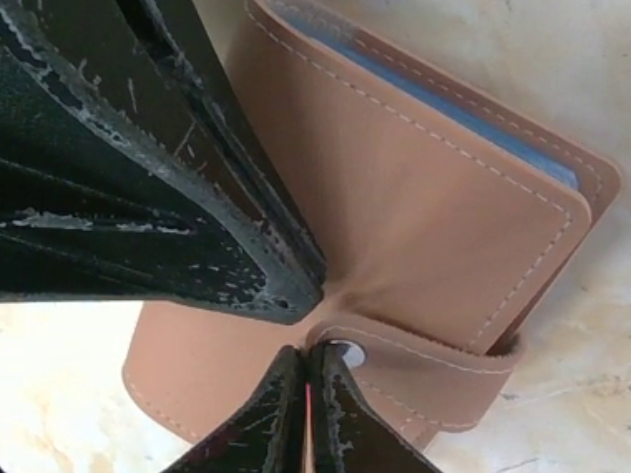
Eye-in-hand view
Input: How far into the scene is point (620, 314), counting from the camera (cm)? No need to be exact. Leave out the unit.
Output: 15
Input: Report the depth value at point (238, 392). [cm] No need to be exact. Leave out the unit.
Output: 17
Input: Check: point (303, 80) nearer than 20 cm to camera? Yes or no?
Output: yes
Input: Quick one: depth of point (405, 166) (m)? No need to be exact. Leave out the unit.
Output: 0.13
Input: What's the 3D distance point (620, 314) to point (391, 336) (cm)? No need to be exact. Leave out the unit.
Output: 5
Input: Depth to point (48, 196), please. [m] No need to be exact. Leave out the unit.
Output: 0.11
